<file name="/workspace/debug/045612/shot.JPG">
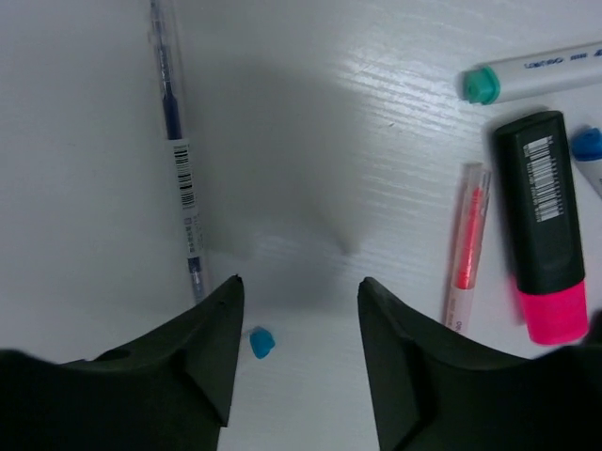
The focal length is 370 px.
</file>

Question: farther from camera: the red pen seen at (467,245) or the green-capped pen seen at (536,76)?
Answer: Between the green-capped pen seen at (536,76) and the red pen seen at (467,245), the one that lies farther from the camera is the red pen.

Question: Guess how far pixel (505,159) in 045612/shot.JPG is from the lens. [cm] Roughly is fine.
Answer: Judging by eye, pixel (505,159) in 045612/shot.JPG is 14 cm from the camera.

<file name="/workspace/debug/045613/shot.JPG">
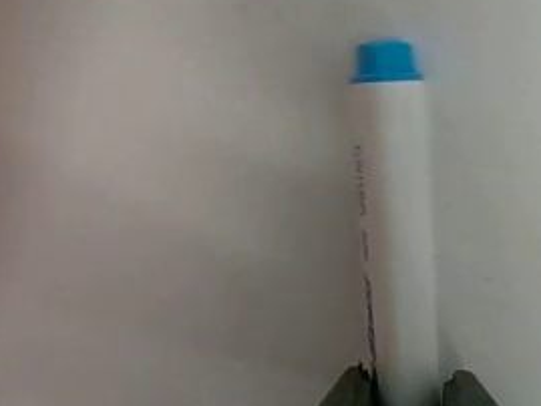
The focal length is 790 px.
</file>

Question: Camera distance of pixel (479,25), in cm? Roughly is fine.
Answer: The z-distance from the camera to pixel (479,25) is 13 cm.

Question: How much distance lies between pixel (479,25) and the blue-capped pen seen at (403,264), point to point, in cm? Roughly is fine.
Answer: The actual distance between pixel (479,25) and the blue-capped pen seen at (403,264) is close to 4 cm.

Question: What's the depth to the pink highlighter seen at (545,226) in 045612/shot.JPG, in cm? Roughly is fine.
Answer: The pink highlighter seen at (545,226) in 045612/shot.JPG is at a depth of 14 cm.

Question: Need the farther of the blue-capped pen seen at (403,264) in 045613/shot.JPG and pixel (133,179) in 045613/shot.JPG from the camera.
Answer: Of the blue-capped pen seen at (403,264) in 045613/shot.JPG and pixel (133,179) in 045613/shot.JPG, the camera is farther from pixel (133,179) in 045613/shot.JPG.

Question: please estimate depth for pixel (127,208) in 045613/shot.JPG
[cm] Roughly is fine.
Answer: The distance from the camera to pixel (127,208) in 045613/shot.JPG comes out to 16 cm.

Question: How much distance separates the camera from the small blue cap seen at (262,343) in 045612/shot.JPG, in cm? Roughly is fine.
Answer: Relative to the camera, the small blue cap seen at (262,343) in 045612/shot.JPG sits at a depth of 18 cm.

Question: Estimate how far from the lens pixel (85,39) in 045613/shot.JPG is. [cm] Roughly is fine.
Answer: The camera sees pixel (85,39) in 045613/shot.JPG at a depth of 16 cm.

